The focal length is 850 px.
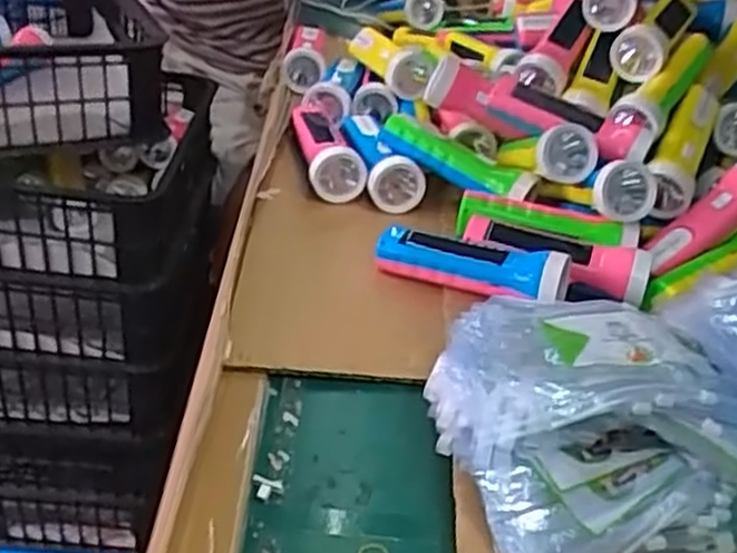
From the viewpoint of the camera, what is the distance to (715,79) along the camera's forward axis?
879mm

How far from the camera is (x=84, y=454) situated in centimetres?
122.3

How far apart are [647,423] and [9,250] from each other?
81.5cm

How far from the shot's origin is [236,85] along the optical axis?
1.374m

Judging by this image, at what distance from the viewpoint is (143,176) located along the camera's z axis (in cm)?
119.2

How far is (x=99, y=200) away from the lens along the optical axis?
40.83 inches

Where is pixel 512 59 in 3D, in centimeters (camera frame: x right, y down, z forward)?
(15.5, -23.4, 90.5)

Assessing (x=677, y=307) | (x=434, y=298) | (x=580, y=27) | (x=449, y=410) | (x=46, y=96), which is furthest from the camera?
(x=46, y=96)

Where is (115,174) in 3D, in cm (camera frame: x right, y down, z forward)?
(-34.3, -13.9, 117.2)

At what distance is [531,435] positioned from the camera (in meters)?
0.497

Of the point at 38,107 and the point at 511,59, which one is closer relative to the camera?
the point at 511,59

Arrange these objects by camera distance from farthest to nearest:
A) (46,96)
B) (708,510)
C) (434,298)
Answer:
1. (46,96)
2. (434,298)
3. (708,510)

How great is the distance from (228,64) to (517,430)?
100.6cm

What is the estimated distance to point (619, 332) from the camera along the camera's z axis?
0.569 metres

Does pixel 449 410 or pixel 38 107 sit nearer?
pixel 449 410

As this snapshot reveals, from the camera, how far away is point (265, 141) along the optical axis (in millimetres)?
927

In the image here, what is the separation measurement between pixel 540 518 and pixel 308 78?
2.255ft

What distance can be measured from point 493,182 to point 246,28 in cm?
69.0

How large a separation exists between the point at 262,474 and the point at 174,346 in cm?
57.0

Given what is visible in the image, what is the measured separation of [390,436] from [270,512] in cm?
10.5

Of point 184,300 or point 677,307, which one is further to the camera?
point 184,300

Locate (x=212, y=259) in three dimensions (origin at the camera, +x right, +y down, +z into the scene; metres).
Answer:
(-0.191, -0.021, 1.050)

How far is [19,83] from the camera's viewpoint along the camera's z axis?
38.95 inches
